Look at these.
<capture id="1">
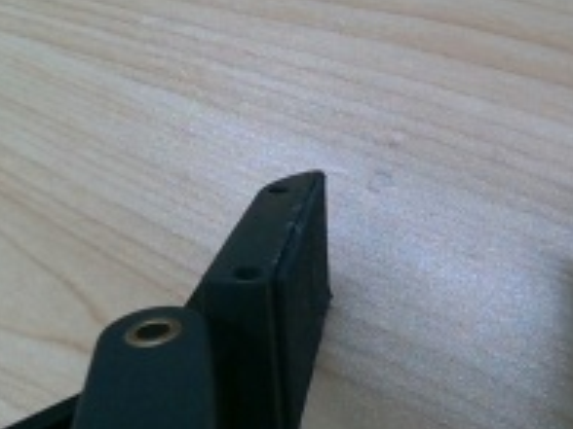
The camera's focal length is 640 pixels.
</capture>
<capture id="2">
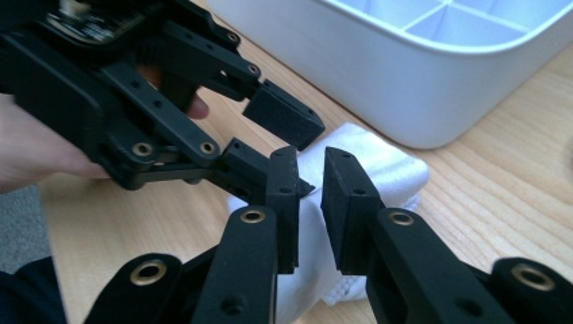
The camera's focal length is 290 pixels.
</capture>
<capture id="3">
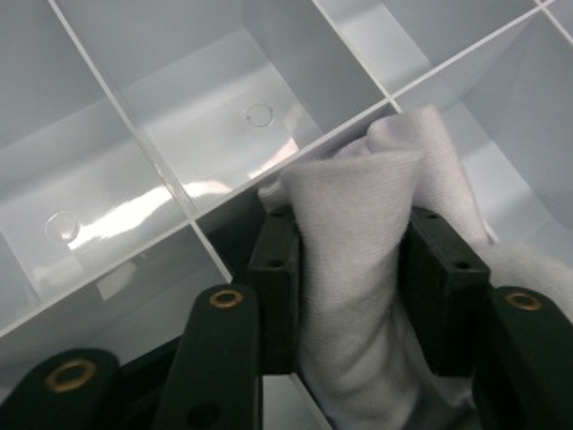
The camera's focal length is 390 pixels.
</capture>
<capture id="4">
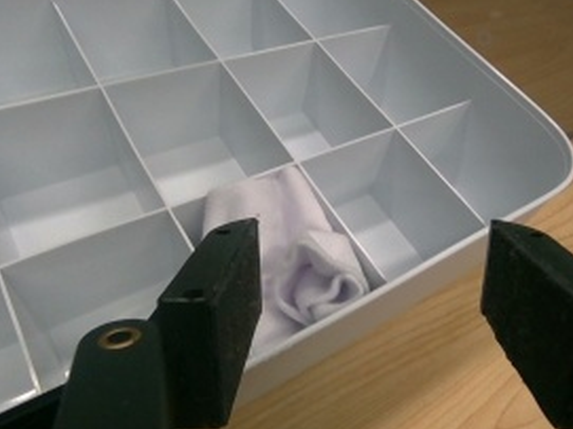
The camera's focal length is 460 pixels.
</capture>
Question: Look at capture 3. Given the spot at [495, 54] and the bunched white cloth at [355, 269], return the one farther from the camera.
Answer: the spot at [495, 54]

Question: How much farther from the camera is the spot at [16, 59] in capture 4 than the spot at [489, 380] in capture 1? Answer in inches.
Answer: 8.3 in

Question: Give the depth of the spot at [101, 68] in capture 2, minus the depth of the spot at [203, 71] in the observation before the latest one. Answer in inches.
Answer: -5.1 in

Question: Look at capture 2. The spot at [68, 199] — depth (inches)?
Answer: 8.0 in

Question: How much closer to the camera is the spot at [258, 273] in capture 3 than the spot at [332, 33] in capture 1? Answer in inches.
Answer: 2.8 in

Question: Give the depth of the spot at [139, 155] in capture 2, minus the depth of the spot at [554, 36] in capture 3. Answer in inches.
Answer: -3.0 in

